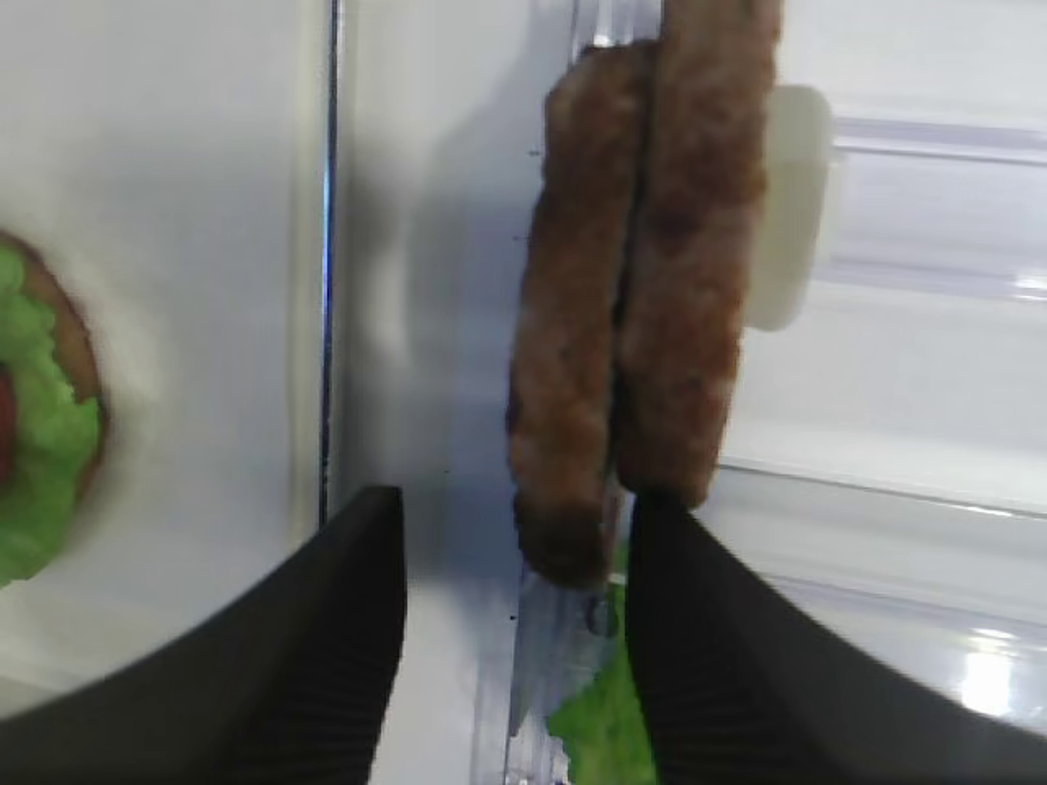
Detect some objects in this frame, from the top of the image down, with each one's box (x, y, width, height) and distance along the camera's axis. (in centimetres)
- clear plastic container: [473, 0, 574, 785], 18.8 cm
- green lettuce leaf: [0, 245, 101, 340], 20.9 cm
- green lettuce leaf: [548, 587, 110, 198], 20.3 cm

